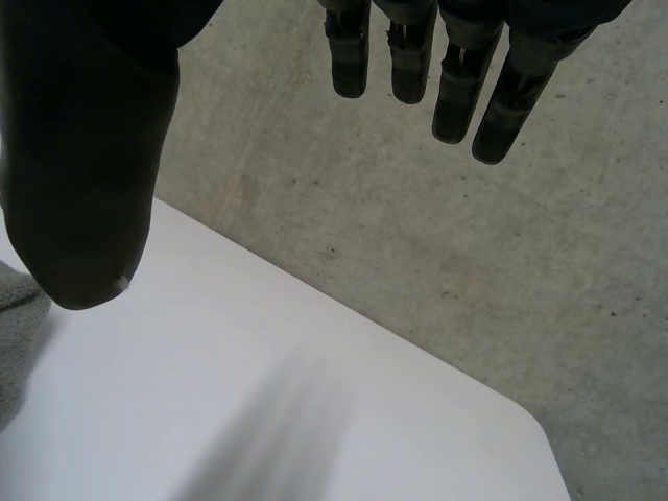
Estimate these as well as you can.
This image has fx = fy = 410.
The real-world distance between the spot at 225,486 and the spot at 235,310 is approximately 25.4 cm.
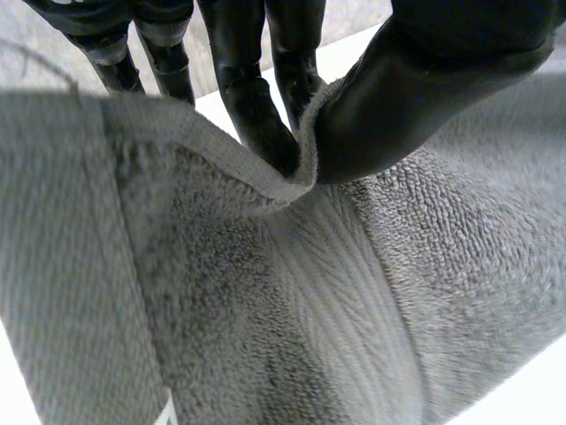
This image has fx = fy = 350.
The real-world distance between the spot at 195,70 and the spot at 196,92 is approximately 4.1 cm.
